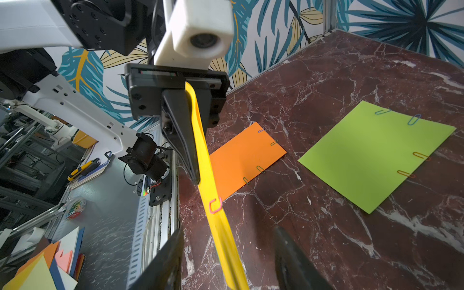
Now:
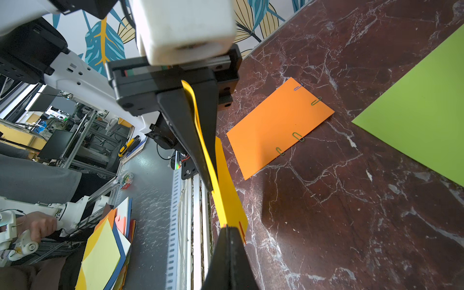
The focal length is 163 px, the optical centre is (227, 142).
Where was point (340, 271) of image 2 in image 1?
hidden
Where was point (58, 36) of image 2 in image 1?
[49, 59]
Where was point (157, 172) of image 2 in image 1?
[119, 199]
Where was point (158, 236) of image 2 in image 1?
[114, 271]
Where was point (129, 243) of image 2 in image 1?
[75, 283]
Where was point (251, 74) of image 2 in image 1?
[223, 114]
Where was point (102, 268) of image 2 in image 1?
out of view
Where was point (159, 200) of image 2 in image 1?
[119, 229]
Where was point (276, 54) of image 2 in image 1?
[244, 102]
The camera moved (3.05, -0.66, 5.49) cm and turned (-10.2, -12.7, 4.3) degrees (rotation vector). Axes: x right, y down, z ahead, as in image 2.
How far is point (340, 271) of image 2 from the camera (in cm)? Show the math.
Match in image 1: hidden, so can't triangulate
Estimated depth ≈ 21.0 cm
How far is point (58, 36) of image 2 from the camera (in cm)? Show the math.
Match in image 1: (49, 59)
Lens distortion: small, but non-square pixels can throw off triangulation
Estimated depth ≈ 29.2 cm
